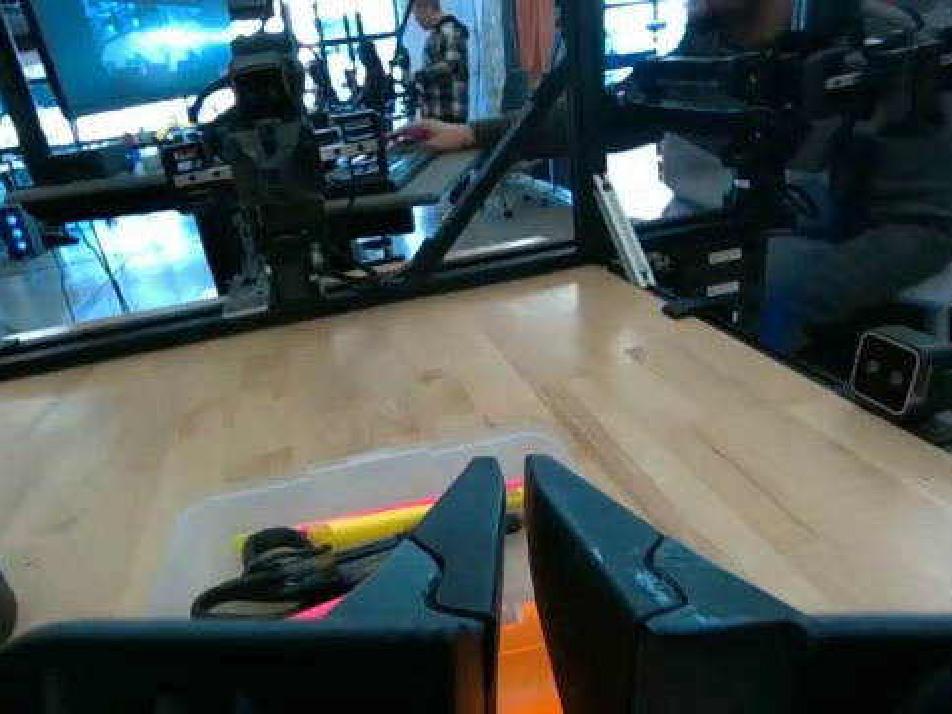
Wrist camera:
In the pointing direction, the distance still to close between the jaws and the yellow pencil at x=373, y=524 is 20.1 cm.
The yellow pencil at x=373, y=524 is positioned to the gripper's left.
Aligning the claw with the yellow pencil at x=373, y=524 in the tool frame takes 5.1 cm to the left and 14.5 cm down.
